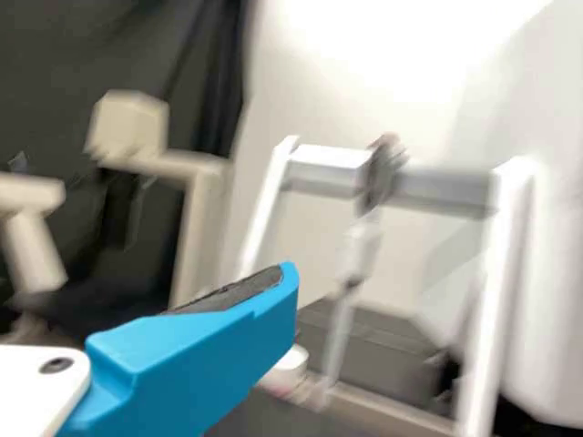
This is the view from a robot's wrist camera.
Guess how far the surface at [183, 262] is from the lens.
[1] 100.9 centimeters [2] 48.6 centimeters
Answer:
[2] 48.6 centimeters
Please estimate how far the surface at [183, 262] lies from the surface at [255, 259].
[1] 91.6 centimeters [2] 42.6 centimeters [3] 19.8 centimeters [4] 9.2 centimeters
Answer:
[4] 9.2 centimeters
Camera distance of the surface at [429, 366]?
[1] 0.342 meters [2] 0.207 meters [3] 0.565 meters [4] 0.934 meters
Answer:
[3] 0.565 meters
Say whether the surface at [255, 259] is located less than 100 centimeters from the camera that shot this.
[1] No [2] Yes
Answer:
[2] Yes
